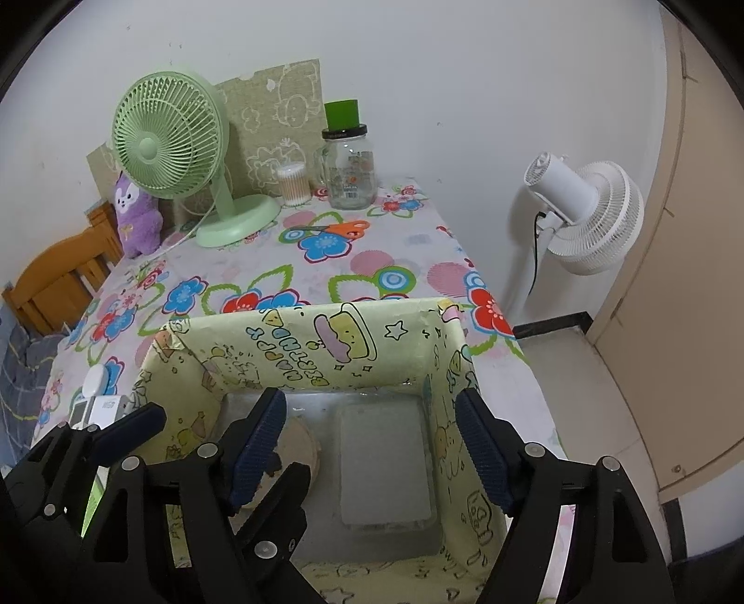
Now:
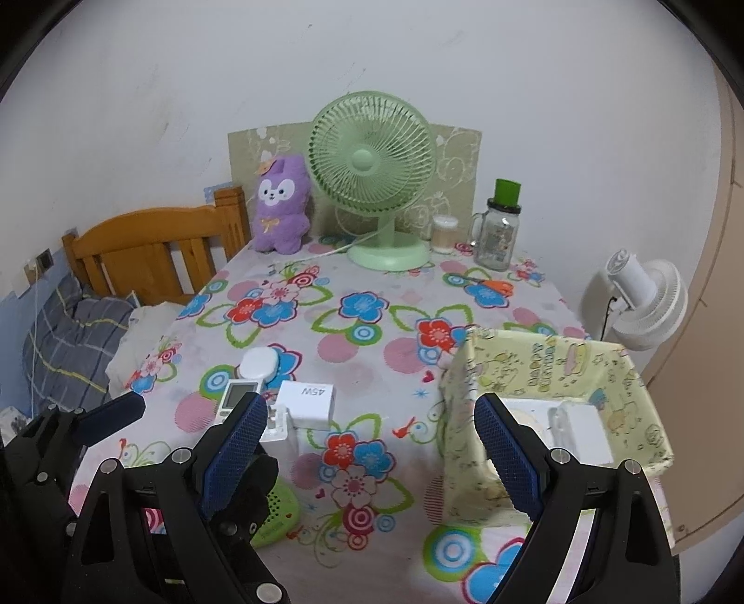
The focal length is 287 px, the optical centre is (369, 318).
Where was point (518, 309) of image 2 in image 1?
[362, 254]
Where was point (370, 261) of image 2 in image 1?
[212, 238]
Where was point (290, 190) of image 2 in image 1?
[136, 192]
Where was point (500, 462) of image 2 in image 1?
on the gripper
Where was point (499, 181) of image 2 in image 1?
[328, 106]
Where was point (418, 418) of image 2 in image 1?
hidden
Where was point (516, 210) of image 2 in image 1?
[360, 131]
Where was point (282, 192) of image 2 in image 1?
[129, 196]
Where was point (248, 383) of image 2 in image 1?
[83, 402]
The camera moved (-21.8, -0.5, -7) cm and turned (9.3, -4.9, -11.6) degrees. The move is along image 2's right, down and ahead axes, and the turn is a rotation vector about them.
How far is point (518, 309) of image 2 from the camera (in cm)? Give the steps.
Match in image 1: (362, 254)
Lens distortion: too large to triangulate
Depth by eye ≈ 43.6 cm
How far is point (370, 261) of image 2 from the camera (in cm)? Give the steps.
Match in image 1: (212, 238)
Lens distortion: too large to triangulate
Depth by eye ≈ 53.9 cm
